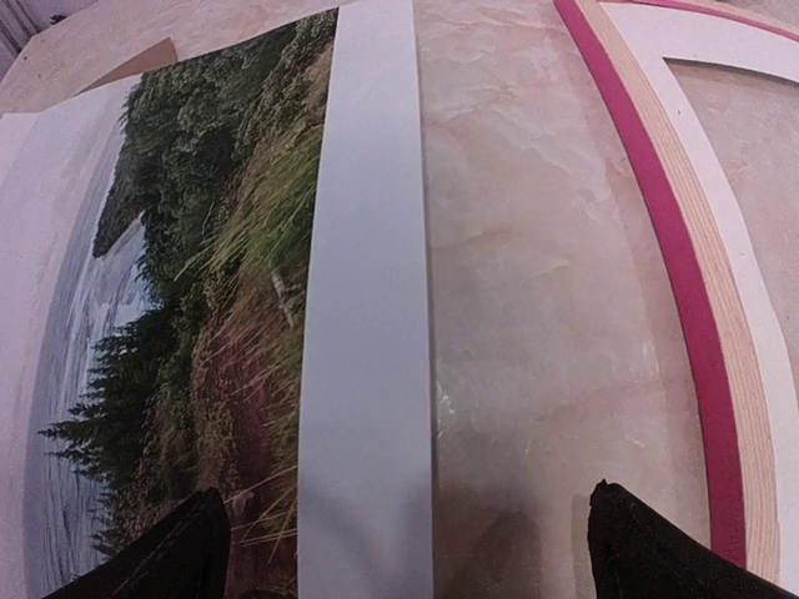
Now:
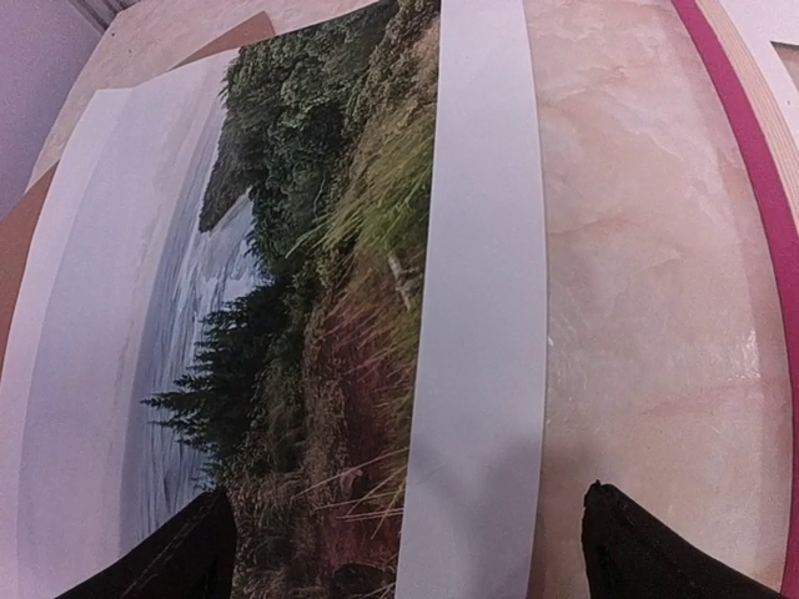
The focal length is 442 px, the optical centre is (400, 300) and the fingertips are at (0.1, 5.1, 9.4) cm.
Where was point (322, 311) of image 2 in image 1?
[209, 332]
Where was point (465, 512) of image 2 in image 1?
[361, 527]
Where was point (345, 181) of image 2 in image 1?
[233, 203]
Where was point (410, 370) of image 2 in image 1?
[294, 386]
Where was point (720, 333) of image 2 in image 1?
[615, 335]
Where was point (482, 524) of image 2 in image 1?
[378, 540]
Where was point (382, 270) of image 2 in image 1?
[266, 288]
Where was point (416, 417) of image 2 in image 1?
[302, 434]
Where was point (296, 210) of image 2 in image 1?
[185, 233]
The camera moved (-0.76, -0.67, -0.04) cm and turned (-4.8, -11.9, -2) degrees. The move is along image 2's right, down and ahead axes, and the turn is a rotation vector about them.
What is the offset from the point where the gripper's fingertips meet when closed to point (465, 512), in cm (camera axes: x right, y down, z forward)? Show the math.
Match in image 1: (361, 527)
Lens distortion: significant, but it mostly cancels in the depth
With the camera's turn undone = (361, 527) rotated by (4.8, 11.9, 2) degrees = (446, 482)
Parallax in y = 482 − 512 = -30 px
Pixels from centre = 482 − 300 = 182 px
Depth = (focal length × move down − pixels from centre × move ahead) / parallax = (442 × (-0.67) − 182 × (-0.04)) / (-30) = (-296.14 − (-7.28)) / (-30) = -288.86 / (-30) = 9.6 cm
Right of the camera ≈ 1.6 cm
Down from the camera ≈ 5.1 cm
From the fingertips = (right, down, depth) − fingertips = (1.6, 5.1, 9.6) − (0.1, 5.1, 9.4) = (1.5, 0.0, 0.2) cm
Would closing now pinch that exact spot? yes
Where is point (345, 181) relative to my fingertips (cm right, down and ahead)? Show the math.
Match in image 1: (233, 203)
Lens distortion: too large to triangulate
Estimated depth ≈ 15.9 cm
Right of the camera ≈ -2.1 cm
Down from the camera ≈ -4.4 cm
From the fingertips = (right, down, depth) − fingertips = (-2.1, -4.4, 15.9) − (0.1, 5.1, 9.4) = (-2.2, -9.5, 6.5) cm
Would closing now pinch that exact spot? no
